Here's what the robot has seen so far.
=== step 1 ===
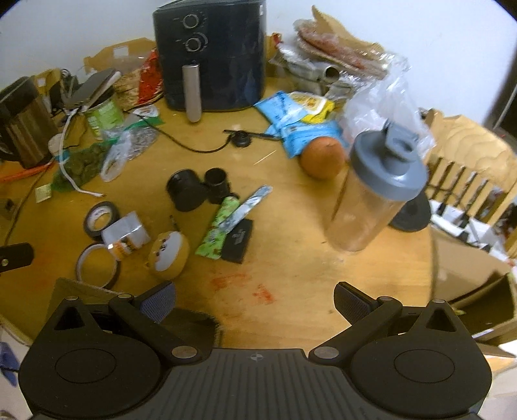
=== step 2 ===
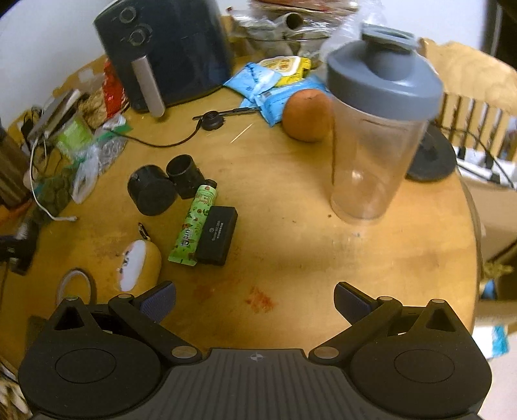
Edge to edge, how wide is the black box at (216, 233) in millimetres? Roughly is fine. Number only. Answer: 35
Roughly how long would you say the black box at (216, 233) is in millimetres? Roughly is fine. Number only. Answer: 70
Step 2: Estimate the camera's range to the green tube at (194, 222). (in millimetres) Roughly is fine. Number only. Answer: 275
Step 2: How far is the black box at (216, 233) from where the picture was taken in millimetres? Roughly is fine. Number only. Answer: 266
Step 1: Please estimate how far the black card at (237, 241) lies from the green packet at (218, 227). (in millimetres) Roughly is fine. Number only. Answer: 34
